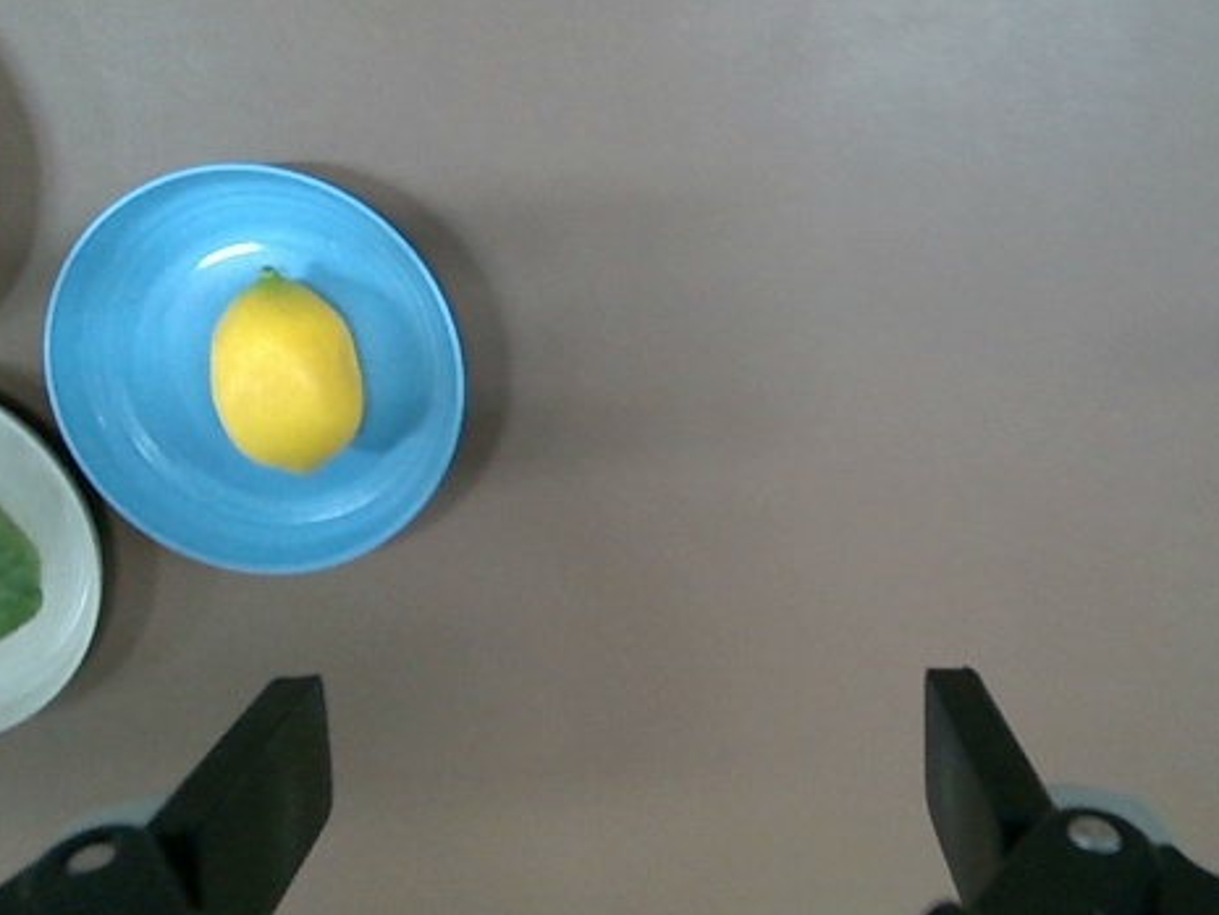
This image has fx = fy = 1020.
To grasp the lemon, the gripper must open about 0.06 metres.
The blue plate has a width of 0.19 metres.
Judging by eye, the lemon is 0.42 metres from the camera.
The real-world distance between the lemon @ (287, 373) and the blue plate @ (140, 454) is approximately 0.12 metres.
